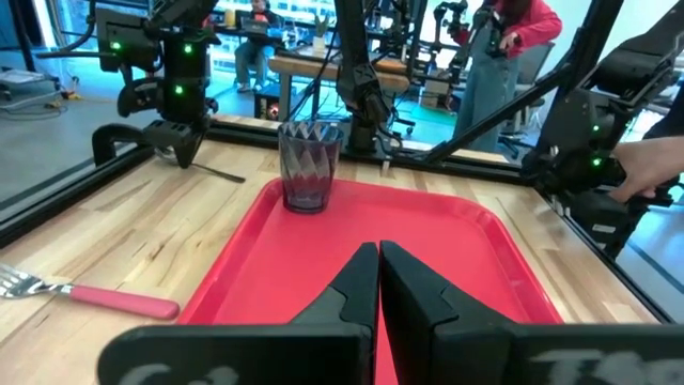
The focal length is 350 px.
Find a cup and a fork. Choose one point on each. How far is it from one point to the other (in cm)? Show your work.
Cup: pixel (322, 142), depth: about 44.6 cm
Fork: pixel (22, 285), depth: about 31.6 cm
Difference across the image: about 30.7 cm
Depth difference = 44.6 - 31.6 = 13.0 cm
Straight-line distance = sqrt(difference across the image^2 + depth difference^2) = sqrt(30.7^2 + 13.0^2) = 33.3 cm
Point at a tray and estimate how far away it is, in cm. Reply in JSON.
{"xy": [285, 252], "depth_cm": 41.3}
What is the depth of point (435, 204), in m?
0.557
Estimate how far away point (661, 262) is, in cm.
211.2
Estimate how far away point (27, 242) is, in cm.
36.9
